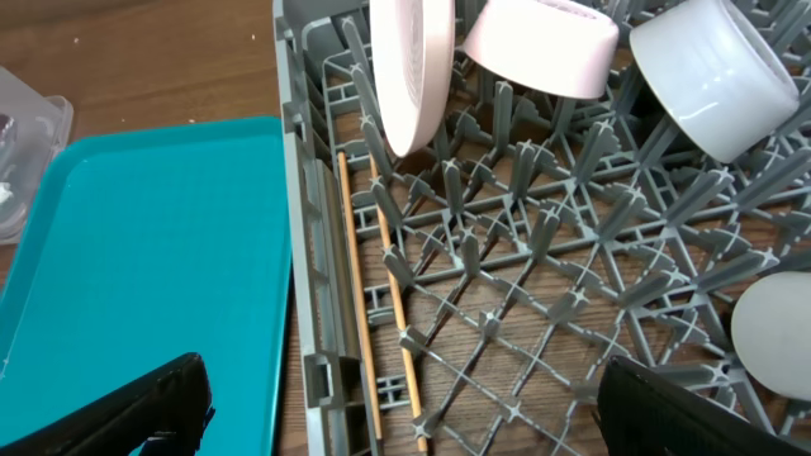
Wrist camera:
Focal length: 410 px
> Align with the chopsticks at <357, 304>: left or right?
I'm going with left.
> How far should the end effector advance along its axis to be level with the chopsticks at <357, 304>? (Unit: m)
0.203 m more.
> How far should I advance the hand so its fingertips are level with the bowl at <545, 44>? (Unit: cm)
Something like 23.1 cm.
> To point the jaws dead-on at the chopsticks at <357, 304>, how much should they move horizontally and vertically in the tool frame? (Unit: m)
It's 0.037 m to the left and 0.123 m down in the gripper's frame.
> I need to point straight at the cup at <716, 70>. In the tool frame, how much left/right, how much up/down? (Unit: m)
The sideways and vertical offset from the gripper's axis to the cup at <716, 70> is 0.186 m to the right and 0.055 m up.
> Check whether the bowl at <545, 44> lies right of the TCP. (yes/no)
Yes.
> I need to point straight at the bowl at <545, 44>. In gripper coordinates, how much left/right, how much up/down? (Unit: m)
The sideways and vertical offset from the gripper's axis to the bowl at <545, 44> is 0.095 m to the right and 0.068 m up.
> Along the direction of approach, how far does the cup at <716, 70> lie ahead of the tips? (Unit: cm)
About 18.9 cm along the axis.
